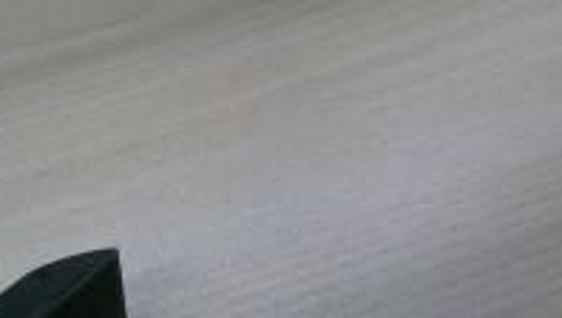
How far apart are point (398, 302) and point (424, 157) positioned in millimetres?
41

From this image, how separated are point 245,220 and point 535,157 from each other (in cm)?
7.6

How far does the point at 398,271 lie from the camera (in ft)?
0.46

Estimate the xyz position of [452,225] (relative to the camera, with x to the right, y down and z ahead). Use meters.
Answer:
(0.042, 0.016, 0.146)

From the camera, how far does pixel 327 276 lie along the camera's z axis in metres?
0.14

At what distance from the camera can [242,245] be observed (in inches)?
5.91

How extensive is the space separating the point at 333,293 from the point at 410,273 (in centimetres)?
1.9

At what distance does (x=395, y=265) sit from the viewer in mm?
142

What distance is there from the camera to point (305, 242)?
14.8cm

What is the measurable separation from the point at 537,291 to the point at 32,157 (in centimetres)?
13.8

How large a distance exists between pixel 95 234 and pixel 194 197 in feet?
0.09

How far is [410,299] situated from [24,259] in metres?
0.10

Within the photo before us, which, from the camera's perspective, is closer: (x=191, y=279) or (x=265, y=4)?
(x=191, y=279)

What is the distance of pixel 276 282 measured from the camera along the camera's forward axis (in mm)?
143

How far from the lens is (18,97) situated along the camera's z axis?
19.3 centimetres

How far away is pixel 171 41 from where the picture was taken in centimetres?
20.0

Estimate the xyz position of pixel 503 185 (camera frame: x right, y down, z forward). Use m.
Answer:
(0.056, 0.007, 0.151)

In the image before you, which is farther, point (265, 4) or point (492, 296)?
point (265, 4)

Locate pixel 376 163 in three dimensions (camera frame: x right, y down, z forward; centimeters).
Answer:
(2.5, 0.1, 15.9)

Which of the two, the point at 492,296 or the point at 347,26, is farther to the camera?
the point at 347,26

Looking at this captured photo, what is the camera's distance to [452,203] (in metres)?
0.15
